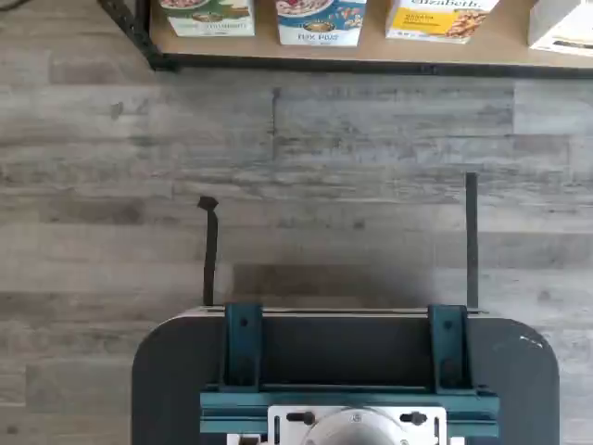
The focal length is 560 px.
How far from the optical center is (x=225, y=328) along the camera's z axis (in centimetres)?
63.2

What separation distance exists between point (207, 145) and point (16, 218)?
1.195 ft

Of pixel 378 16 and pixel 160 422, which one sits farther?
pixel 378 16

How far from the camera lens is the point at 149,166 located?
998mm

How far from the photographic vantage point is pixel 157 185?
99.8cm

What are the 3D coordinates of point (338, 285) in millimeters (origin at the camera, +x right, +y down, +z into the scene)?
(61, 92, 986)

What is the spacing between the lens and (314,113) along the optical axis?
0.990 meters

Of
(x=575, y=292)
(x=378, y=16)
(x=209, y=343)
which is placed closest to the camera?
(x=209, y=343)

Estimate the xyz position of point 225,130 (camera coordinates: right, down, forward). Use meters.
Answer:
(-0.140, -0.182, 0.995)

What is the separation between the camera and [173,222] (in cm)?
99.7

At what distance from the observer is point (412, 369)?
65.6 cm

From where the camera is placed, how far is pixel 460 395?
1.925 ft

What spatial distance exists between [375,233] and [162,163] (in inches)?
15.70

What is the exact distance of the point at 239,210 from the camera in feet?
3.256

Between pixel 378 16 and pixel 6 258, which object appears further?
pixel 6 258

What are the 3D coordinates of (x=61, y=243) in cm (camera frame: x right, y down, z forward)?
(-43.2, 1.9, 100.1)

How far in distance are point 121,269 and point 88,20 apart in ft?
1.467

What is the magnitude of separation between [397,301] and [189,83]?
53.5cm

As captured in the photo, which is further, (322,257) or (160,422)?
(322,257)

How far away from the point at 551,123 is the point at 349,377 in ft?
2.019

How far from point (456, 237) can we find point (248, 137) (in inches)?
16.00

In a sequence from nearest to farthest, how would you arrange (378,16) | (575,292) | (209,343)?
(209,343)
(378,16)
(575,292)

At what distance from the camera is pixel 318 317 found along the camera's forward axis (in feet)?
2.176
